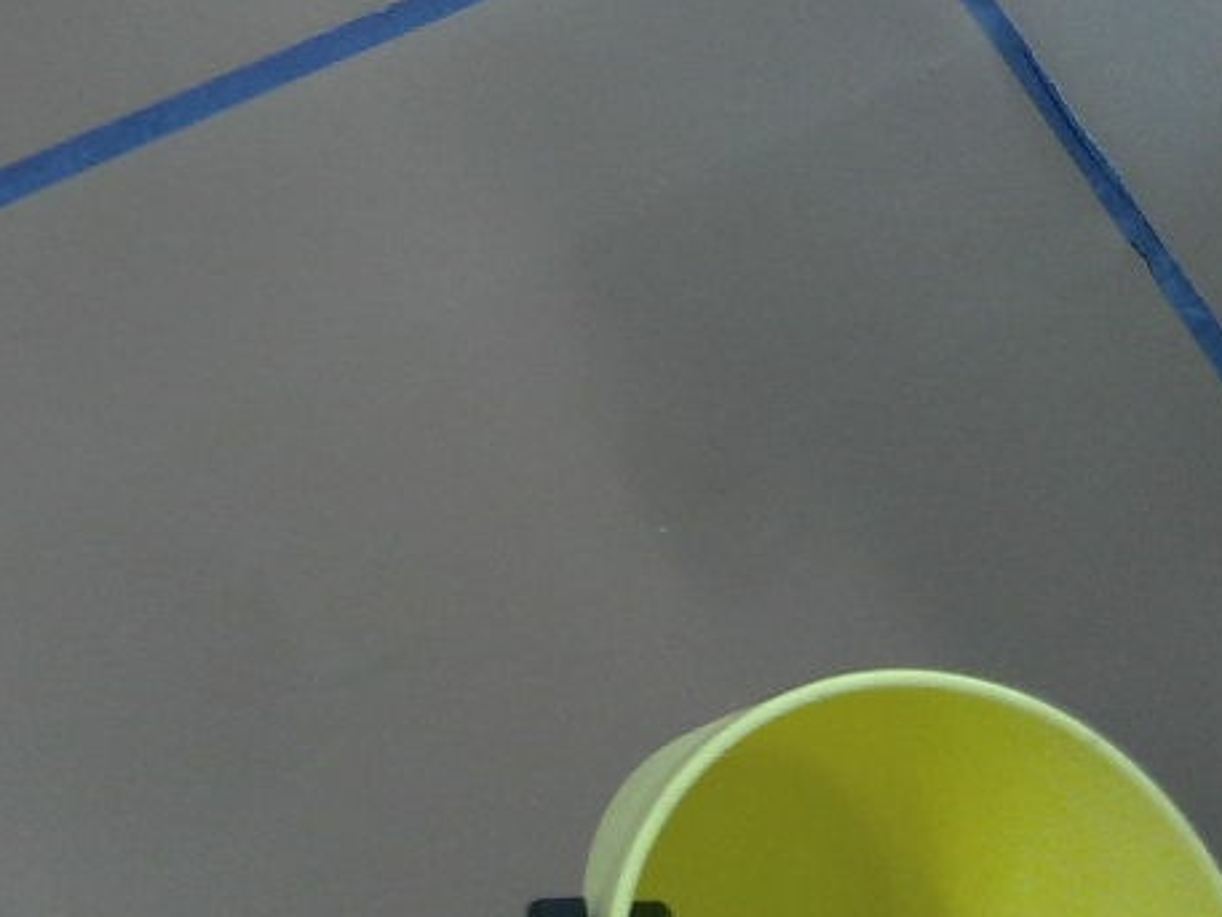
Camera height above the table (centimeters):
31.6
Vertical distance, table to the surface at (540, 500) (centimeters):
0.0
